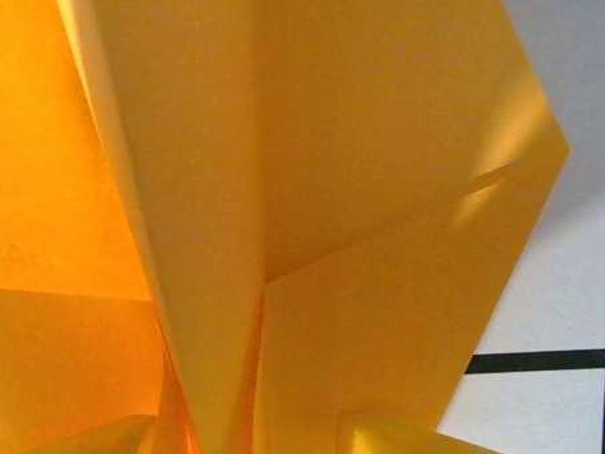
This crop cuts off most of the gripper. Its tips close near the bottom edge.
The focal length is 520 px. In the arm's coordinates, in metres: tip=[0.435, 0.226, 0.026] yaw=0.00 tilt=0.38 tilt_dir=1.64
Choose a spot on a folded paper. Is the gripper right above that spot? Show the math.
Folded paper: at (342, 126)
Spot straight below the gripper: (247, 428)
Offset right in the picture ≈ 0.018 m
Offset up in the picture ≈ 0.056 m
Picture right, in the arm's axes = (cos(yaw), sin(yaw)) = (cos(0.00), sin(0.00)) = (1.000, 0.000)
Picture up, in the arm's axes = (-sin(yaw), cos(yaw)) = (0.000, 1.000)
Move = offset right × picture right + offset up × picture up = 0.018 × (1.000, 0.000) + 0.056 × (0.000, 1.000) = (0.018, 0.056) m
New position = tip + move = (0.435, 0.226) + (0.018, 0.056) = (0.453, 0.282) m
Distance to move = √(0.018² + 0.056²) = 0.059 m
Lined up (within 0.02 m)? 0.059 ≥ 0.02, so no
